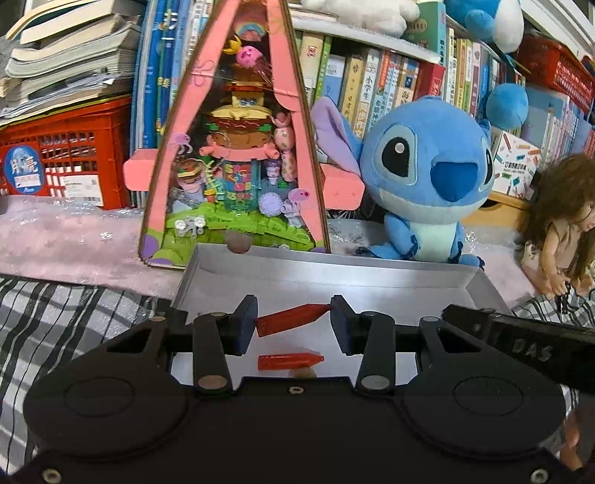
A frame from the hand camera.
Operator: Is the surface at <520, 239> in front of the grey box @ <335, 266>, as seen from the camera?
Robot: no
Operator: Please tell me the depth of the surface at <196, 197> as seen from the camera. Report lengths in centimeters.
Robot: 22.2 centimetres
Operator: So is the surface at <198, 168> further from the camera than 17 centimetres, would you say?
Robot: yes
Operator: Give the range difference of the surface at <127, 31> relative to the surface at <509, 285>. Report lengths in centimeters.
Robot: -11.4 centimetres
